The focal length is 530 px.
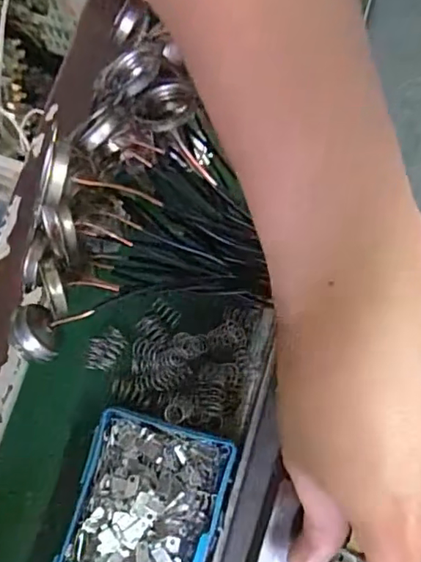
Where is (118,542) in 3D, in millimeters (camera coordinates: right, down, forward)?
(-45, 133, 262)

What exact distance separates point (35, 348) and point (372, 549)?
15.2cm

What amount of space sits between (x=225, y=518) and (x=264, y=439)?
44 millimetres

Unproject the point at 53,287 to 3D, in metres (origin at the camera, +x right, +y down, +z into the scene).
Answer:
(-0.061, 0.004, 0.220)

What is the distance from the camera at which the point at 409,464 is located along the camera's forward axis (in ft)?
0.509

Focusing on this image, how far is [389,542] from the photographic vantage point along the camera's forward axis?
161mm

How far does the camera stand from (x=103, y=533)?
0.859 ft

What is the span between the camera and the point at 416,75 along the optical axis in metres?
0.305

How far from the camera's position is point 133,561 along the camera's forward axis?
0.856ft

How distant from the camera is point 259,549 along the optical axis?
0.225 metres

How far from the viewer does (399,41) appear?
0.310 meters

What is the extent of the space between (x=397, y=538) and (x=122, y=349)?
0.177m

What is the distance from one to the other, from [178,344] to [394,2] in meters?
0.236

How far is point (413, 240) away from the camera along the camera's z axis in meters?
0.157

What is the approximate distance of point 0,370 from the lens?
29.3 centimetres

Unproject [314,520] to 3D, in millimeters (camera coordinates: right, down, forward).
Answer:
(41, 95, 199)
